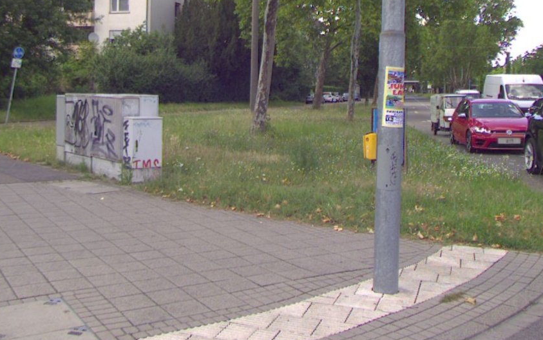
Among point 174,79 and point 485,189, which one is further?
point 174,79

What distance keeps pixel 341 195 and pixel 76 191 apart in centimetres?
395

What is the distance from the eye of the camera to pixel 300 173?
423 inches

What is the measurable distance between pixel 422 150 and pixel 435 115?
11.4m

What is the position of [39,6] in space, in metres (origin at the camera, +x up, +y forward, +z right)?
(7.32, 28.54, -10.86)

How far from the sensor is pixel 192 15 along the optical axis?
53534mm

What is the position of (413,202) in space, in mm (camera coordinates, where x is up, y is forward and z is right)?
(-368, 8266, 1754)

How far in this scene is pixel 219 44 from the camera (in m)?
50.9

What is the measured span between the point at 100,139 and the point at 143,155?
115 centimetres

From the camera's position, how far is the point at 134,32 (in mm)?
47856

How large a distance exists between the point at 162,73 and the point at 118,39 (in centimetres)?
763

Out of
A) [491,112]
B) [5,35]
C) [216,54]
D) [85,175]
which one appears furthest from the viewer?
[216,54]

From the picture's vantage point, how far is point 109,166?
11131 mm

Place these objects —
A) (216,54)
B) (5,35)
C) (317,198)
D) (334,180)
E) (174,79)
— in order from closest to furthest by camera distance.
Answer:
1. (317,198)
2. (334,180)
3. (5,35)
4. (174,79)
5. (216,54)

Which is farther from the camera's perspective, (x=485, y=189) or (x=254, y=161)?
(x=254, y=161)

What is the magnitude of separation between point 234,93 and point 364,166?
4599cm

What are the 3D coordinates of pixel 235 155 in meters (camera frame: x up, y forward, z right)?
(0.29, 13.15, -0.77)

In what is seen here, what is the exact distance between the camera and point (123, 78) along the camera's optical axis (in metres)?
40.8

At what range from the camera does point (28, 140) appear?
15.6 m

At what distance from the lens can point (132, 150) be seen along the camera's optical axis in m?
10.6

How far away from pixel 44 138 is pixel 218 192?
8.62 m

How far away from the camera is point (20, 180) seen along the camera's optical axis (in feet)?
34.0

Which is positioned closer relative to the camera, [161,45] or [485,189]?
[485,189]
